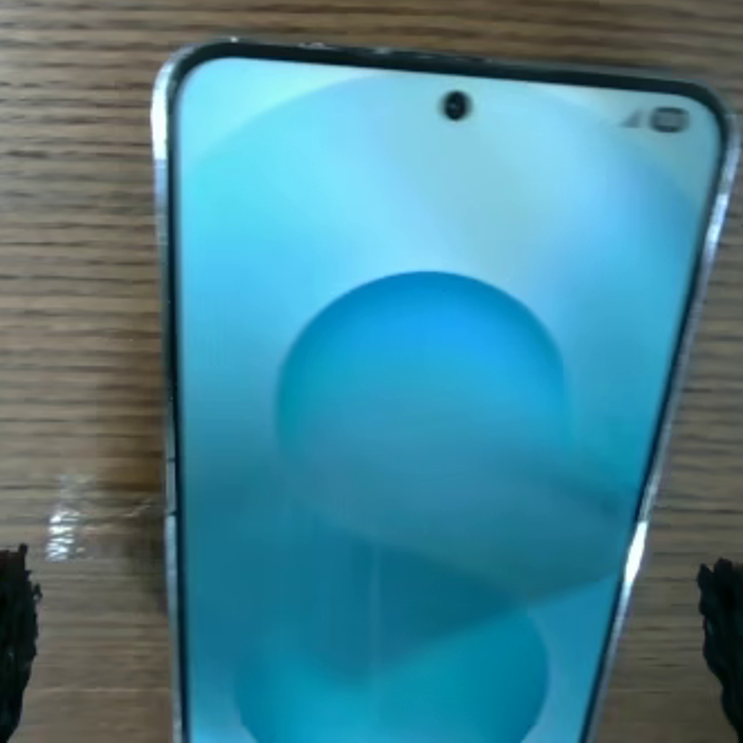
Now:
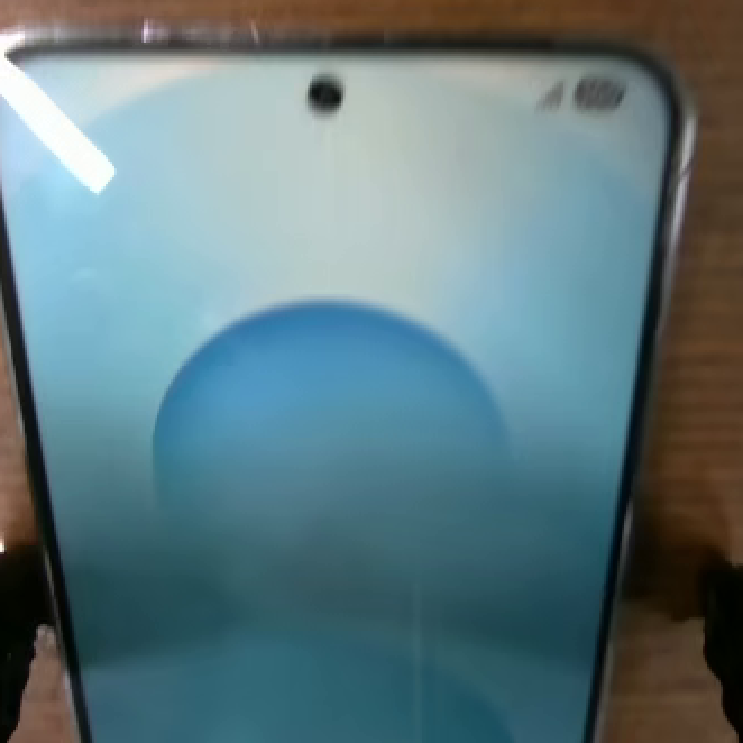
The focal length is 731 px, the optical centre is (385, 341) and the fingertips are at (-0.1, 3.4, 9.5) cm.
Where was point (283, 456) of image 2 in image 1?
[385, 401]
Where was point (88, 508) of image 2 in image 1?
[216, 435]
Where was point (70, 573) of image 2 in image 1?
[190, 492]
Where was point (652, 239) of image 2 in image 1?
[695, 238]
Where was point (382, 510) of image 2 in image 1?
[460, 453]
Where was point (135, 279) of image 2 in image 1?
[282, 247]
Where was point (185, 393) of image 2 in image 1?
[308, 344]
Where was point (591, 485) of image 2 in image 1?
[629, 437]
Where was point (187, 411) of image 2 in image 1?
[309, 360]
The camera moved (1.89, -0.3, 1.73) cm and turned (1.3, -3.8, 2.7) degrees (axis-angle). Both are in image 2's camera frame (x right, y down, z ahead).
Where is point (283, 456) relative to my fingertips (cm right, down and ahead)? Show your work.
Same point in image 1: (385, 401)
Lens distortion: small
Without the rotation = (385, 401) rotated by (-1.3, 3.8, -2.7) degrees = (437, 417)
Shift in x = 437 - 283 = 154 px
Pixels from centre = 437 - 385 = 52 px
Depth = (focal length × move right - pixels from centre × move ahead) / shift = (731 × 1.89 - 52 × 1.73) / 154 = (1381.59 - 89.96) / 154 = 1291.63 / 154 = 8.4 cm
Right of the camera = (x - centre x) × depth / focal length = (283 - 385) × 8.4 / 731 = -1.2 cm
Down from the camera = (y - centre y) × depth / focal length = (456 - 341) × 8.4 / 731 = 1.3 cm
From the fingertips = (right, down, depth) - fingertips = (-1.2, 1.3, 8.4) - (-0.1, 3.4, 9.5) = (-1.1, -2.1, -1.1) cm
Is that point where the fingertips would close? no
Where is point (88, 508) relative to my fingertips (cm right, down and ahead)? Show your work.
Same point in image 1: (216, 435)
Lens distortion: small
Without the rotation = (216, 435) rotated by (-1.3, 3.8, -2.7) degrees = (271, 457)
Shift in x = 271 - 88 = 183 px
Pixels from centre = 271 - 385 = -114 px
Depth = (focal length × move right - pixels from centre × move ahead) / shift = (731 × 1.89 - (-114) × 1.73) / 183 = (1381.59 - (-197.22)) / 183 = 1578.81 / 183 = 8.6 cm
Right of the camera = (x - centre x) × depth / focal length = (88 - 385) × 8.6 / 731 = -3.5 cm
Down from the camera = (y - centre y) × depth / focal length = (508 - 341) × 8.6 / 731 = 2.0 cm
From the fingertips = (right, down, depth) - fingertips = (-3.5, 2.0, 8.6) - (-0.1, 3.4, 9.5) = (-3.4, -1.4, -0.9) cm
Is that point where the fingertips would close? maybe
